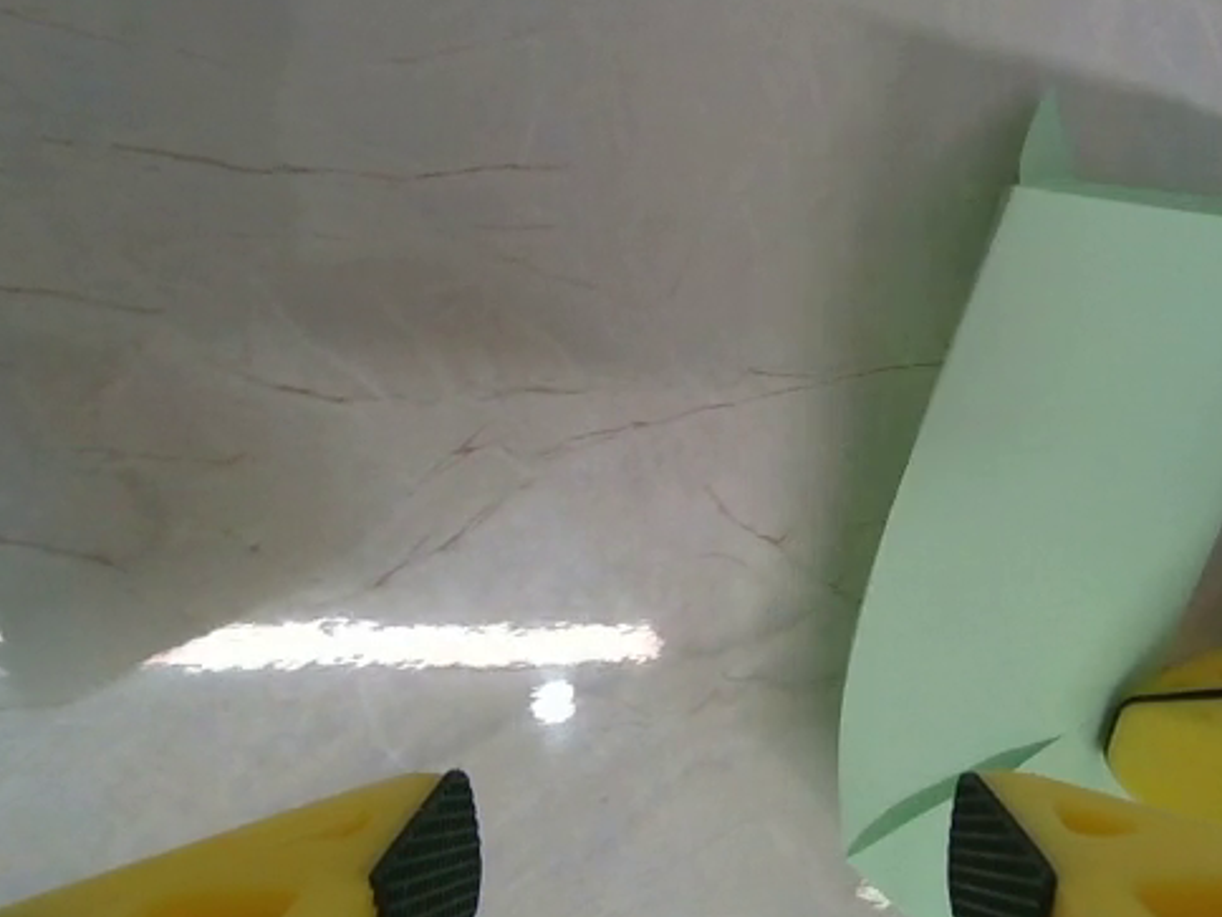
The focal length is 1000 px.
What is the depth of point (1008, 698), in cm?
17.6
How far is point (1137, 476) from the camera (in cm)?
17.3
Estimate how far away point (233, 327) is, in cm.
10.1
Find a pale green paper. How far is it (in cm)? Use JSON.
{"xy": [1134, 319], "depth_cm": 15.7}
